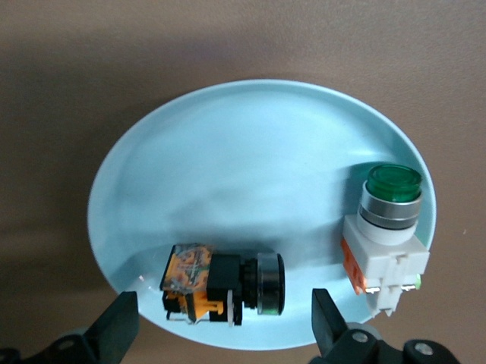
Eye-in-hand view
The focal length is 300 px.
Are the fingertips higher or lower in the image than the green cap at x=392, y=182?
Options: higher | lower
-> lower
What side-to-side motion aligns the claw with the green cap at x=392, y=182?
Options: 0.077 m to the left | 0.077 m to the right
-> 0.077 m to the right
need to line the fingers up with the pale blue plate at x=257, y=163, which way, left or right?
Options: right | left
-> right
